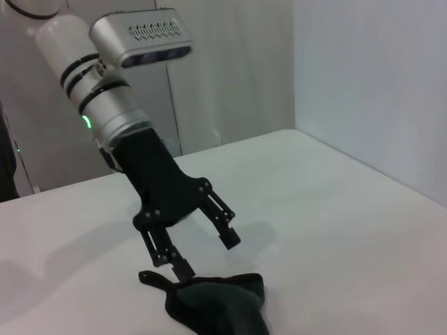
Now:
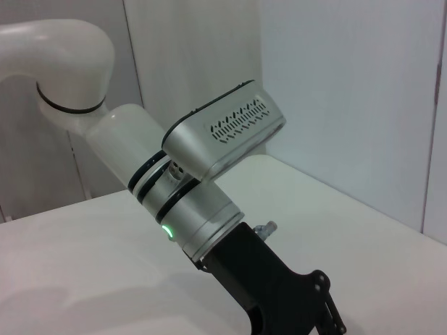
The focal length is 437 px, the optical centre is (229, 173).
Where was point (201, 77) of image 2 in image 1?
[227, 47]
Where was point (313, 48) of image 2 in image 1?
[350, 15]
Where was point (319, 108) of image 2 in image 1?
[355, 81]
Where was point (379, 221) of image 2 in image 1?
[417, 202]
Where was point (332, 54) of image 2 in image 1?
[371, 21]
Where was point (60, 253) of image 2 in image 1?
[85, 227]
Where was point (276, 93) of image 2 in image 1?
[308, 64]
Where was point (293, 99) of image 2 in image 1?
[326, 70]
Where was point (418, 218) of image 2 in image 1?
out of view
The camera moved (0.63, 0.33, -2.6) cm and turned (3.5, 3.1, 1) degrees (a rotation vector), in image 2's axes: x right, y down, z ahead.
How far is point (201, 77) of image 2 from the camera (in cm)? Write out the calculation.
Match in image 1: (227, 47)
Lens distortion: small
Corrected for the turn = (227, 47) rotated by (-3.5, -3.1, -1) degrees = (202, 76)
Disparity in x = 202 - 201 = 1 px, too small to triangulate
Depth ≈ 149.3 cm
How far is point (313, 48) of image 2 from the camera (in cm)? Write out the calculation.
Match in image 1: (350, 15)
Lens distortion: small
Corrected for the turn = (350, 15) rotated by (-3.5, -3.1, -1) degrees = (320, 45)
Disparity in x = 320 - 313 = 7 px, too small to triangulate
Depth ≈ 69.2 cm
